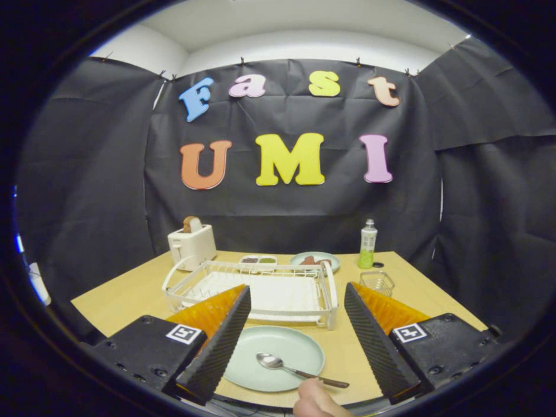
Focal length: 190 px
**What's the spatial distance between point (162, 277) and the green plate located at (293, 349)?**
about 540 mm

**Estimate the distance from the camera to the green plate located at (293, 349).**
about 262 mm

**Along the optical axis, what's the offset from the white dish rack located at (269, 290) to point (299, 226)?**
about 414 mm

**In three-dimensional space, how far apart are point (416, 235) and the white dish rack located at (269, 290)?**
about 844 mm

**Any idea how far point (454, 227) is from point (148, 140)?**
about 1856 mm

